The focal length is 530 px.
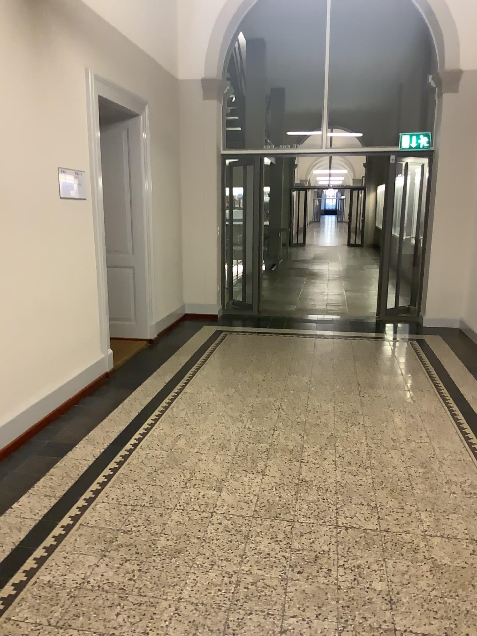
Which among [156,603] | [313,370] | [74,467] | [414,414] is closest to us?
[156,603]

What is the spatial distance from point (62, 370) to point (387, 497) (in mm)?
2407

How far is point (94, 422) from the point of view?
11.9ft

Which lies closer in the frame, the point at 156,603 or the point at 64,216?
the point at 156,603

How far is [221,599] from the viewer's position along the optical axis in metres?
2.04

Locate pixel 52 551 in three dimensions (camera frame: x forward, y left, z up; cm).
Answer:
(229, 80, -104)

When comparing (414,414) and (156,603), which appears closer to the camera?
(156,603)

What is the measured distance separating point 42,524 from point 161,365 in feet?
8.12

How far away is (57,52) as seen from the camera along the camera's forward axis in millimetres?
3678

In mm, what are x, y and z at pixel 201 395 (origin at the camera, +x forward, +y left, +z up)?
(4180, 287, -666)

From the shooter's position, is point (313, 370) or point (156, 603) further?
point (313, 370)

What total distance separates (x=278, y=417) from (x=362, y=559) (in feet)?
5.10

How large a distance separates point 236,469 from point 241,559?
78 cm

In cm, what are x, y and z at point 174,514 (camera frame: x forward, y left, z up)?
(256, 31, -99)

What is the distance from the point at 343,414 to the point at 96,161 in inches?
111

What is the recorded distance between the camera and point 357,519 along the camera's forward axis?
2.53 meters

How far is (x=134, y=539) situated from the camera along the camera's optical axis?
2.37 metres

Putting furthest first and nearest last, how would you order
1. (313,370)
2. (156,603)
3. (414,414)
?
(313,370) > (414,414) > (156,603)

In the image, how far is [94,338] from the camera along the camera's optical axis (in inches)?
175

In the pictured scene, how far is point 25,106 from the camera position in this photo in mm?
3285

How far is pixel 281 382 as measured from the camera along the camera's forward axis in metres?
4.47

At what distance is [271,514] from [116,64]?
401 cm

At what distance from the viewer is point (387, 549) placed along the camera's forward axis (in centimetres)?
232
